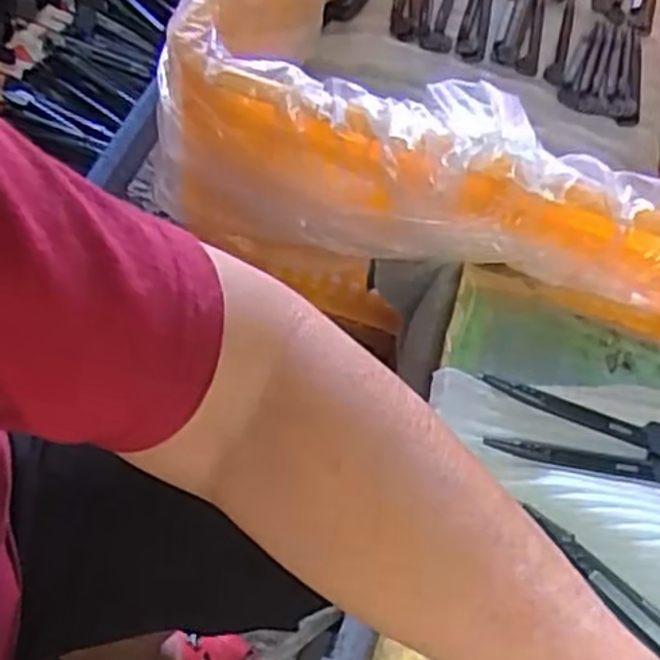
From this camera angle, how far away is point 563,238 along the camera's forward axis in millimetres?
441

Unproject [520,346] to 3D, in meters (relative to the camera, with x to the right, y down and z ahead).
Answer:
(0.092, 0.008, 0.411)

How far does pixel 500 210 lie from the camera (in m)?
0.435

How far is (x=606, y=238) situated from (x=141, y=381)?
27.6 cm

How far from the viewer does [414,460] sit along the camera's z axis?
26.4cm

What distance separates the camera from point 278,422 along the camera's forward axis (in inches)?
10.38

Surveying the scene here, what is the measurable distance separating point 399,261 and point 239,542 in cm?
18.4

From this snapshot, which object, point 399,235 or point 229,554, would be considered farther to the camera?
point 229,554

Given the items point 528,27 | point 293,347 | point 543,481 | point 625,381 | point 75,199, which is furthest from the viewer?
point 528,27

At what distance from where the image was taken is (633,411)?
40.2 centimetres

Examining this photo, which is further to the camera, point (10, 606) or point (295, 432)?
point (10, 606)

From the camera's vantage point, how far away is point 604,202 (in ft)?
1.376

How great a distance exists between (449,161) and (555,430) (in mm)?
134

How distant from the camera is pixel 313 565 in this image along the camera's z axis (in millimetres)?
272

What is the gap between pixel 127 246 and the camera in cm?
24.8

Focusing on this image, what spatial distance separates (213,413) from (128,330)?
1.61 inches

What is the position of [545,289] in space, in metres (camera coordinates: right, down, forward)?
(0.108, -0.019, 0.433)

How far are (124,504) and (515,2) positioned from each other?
501mm

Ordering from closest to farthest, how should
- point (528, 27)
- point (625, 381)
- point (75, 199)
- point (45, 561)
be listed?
point (75, 199) → point (625, 381) → point (45, 561) → point (528, 27)

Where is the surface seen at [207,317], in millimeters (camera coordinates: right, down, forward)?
(-36, -3, 257)

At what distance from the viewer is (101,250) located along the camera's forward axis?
0.239 meters

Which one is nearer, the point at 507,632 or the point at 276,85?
the point at 507,632

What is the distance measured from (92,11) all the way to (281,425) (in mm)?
557
